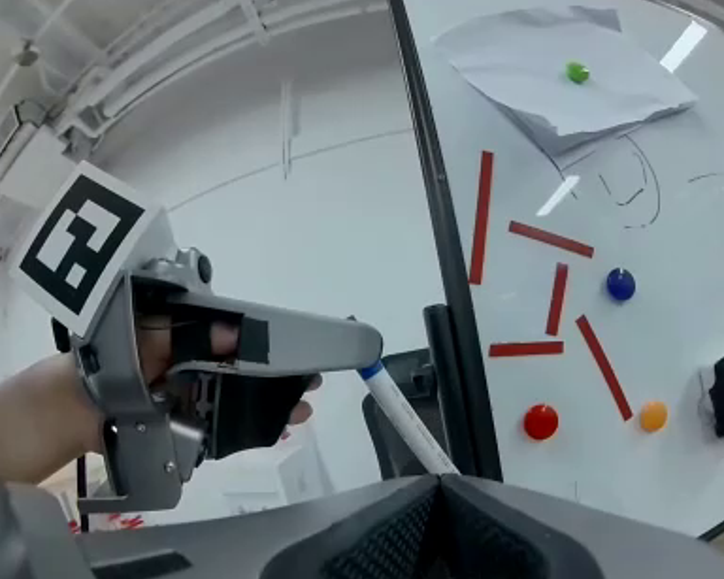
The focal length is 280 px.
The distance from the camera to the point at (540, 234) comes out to 8.4 inches.
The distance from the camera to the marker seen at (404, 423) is 5.9 inches.
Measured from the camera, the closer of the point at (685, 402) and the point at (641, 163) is the point at (685, 402).
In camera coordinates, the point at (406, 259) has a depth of 46.4 inches.
